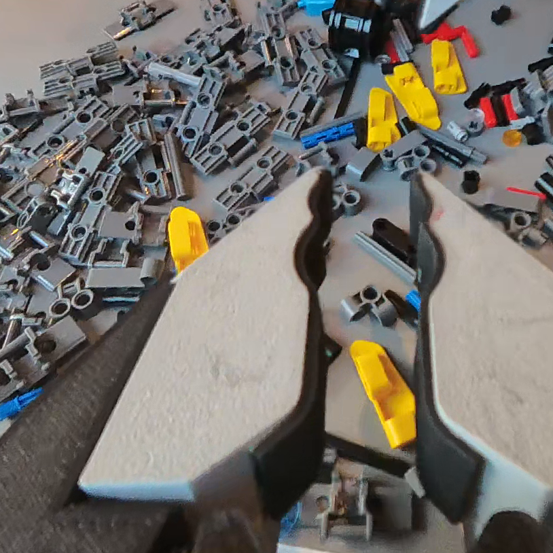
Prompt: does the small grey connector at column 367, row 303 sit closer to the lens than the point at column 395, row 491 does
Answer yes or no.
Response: no

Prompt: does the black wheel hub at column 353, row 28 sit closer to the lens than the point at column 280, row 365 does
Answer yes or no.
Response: no

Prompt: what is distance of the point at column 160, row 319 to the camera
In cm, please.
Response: 9.3cm

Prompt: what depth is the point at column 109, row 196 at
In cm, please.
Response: 23.3cm

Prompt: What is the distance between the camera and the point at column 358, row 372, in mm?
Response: 188mm

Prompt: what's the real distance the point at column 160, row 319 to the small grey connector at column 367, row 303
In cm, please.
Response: 11.4cm

